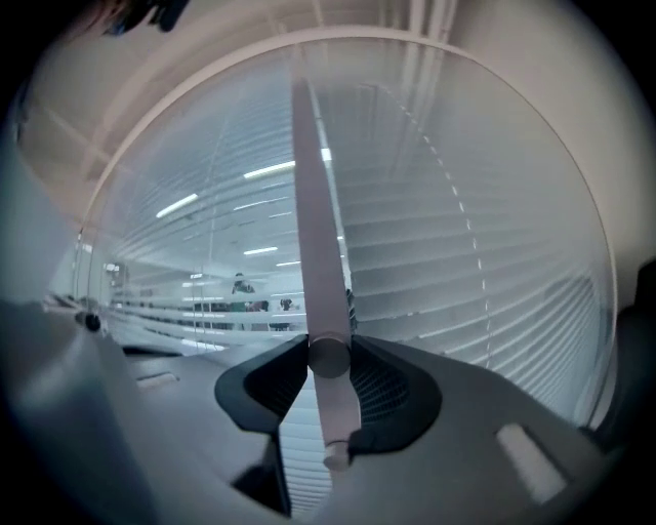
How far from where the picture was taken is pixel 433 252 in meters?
0.159

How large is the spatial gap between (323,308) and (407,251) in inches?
4.56

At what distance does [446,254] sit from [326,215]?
5.87 inches

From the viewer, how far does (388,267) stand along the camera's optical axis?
0.526ft

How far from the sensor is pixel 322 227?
116 millimetres

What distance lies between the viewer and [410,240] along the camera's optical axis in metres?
0.165

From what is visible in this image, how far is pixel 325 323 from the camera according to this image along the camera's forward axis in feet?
0.339

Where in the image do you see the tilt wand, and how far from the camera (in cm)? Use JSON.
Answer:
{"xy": [312, 236], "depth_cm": 11.6}

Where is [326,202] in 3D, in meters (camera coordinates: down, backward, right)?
(-0.045, -0.119, -0.002)

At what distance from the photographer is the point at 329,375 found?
0.311 feet

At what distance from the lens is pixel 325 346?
0.097 metres

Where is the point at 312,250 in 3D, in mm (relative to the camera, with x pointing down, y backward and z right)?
(-6, -114, -13)

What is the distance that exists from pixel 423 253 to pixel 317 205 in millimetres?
129

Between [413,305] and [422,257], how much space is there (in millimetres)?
54

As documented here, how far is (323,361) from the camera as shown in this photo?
0.096 m
